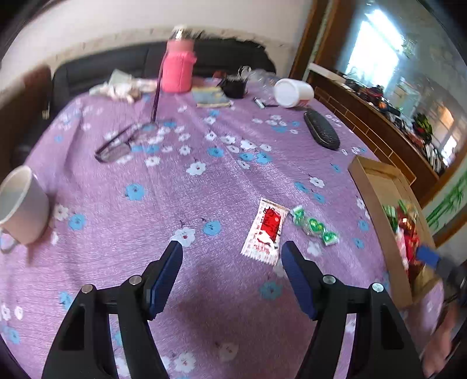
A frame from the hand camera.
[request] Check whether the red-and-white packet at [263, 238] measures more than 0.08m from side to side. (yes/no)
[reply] no
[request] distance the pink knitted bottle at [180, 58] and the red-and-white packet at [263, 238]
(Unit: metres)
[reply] 0.427m
